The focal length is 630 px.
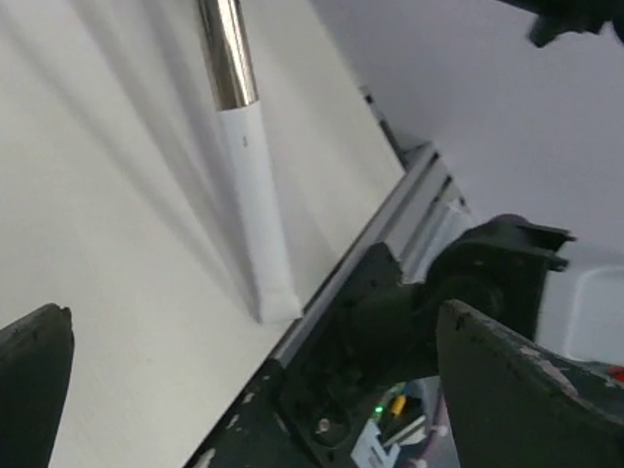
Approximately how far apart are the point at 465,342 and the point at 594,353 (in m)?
0.252

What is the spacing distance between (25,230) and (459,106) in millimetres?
493

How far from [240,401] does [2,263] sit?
155mm

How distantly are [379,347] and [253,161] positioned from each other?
6.36 inches

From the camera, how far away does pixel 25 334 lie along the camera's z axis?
0.116 m

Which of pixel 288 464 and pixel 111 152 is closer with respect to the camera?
pixel 111 152

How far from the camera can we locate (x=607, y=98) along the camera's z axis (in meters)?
0.609

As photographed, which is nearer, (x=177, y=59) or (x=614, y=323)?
(x=614, y=323)

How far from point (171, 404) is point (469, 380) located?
8.75 inches

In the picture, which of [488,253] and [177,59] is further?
[177,59]

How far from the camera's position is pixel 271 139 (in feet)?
1.506

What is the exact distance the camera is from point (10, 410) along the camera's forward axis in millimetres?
107

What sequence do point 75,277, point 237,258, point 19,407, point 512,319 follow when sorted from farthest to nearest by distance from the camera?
point 237,258, point 512,319, point 75,277, point 19,407

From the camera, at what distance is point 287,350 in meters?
0.399

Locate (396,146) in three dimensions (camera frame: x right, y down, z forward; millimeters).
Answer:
(86, -89, 661)

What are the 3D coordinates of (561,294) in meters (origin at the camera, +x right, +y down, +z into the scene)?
(0.131, 0.032, 0.344)

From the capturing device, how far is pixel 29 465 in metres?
0.116

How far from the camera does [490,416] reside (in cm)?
11.7

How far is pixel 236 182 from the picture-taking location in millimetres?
327

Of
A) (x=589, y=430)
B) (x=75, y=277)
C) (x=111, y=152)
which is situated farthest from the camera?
(x=111, y=152)

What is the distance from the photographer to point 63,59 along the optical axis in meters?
0.327

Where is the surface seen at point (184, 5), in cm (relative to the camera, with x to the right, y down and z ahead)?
(-8.7, -15.6, 42.6)

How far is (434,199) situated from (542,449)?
1.856ft
